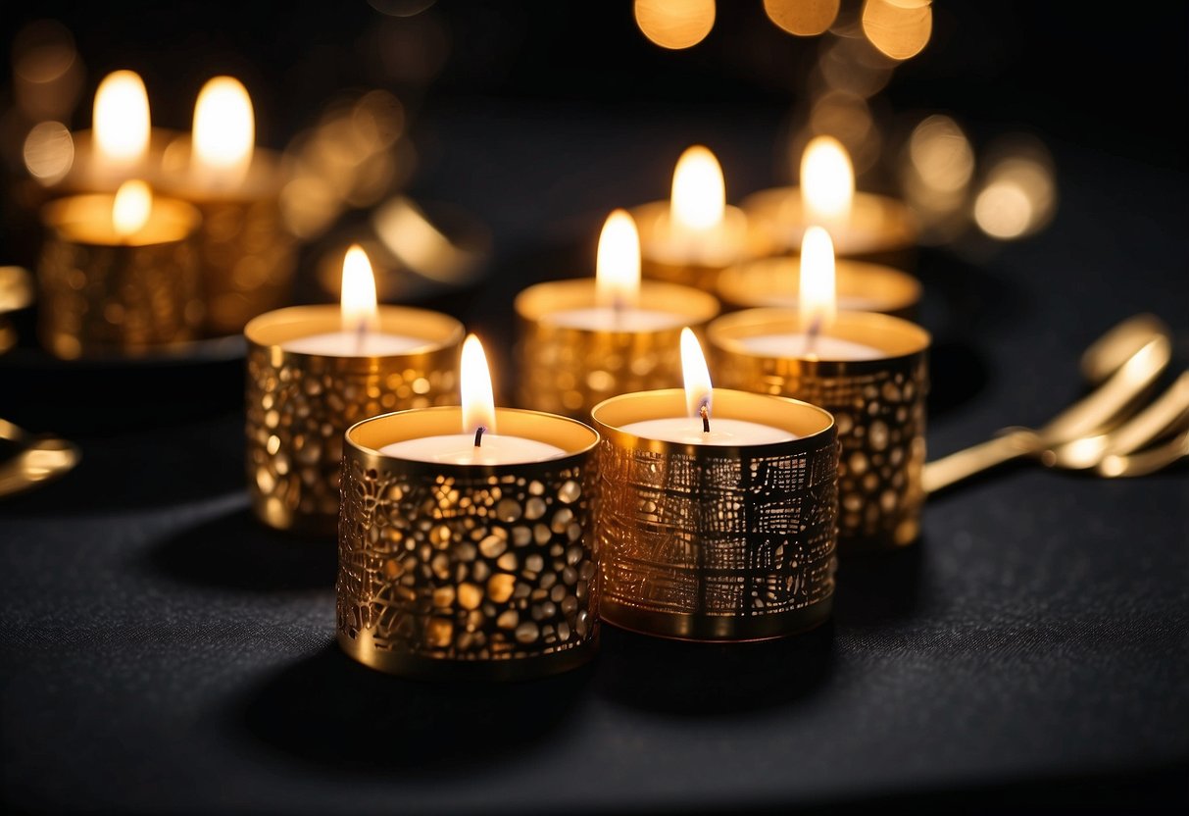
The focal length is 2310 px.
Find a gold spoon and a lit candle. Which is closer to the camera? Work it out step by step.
Gold spoon: pixel (1082, 411), depth: about 61.8 cm
Lit candle: pixel (847, 389), depth: about 51.4 cm
Compare the depths: 51.4 < 61.8
Answer: lit candle
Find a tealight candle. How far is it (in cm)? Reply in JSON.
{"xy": [469, 539], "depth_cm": 44.8}
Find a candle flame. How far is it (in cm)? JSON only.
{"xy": [223, 128], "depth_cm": 71.3}
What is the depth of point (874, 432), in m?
0.516
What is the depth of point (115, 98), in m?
0.718
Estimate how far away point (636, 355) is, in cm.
55.2
